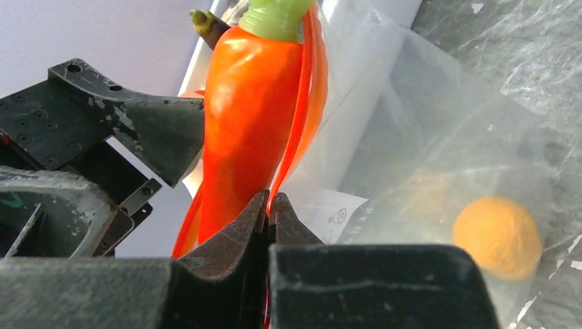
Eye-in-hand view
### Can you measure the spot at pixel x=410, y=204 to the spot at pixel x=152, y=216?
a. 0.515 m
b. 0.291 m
a

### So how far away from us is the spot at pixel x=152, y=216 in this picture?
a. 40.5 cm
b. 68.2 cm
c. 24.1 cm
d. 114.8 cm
b

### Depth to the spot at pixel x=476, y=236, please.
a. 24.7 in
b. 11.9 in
b

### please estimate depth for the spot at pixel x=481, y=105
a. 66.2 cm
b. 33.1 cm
b

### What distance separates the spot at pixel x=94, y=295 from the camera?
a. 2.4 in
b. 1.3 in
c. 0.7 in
b

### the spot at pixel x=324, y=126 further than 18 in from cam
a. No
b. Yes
a

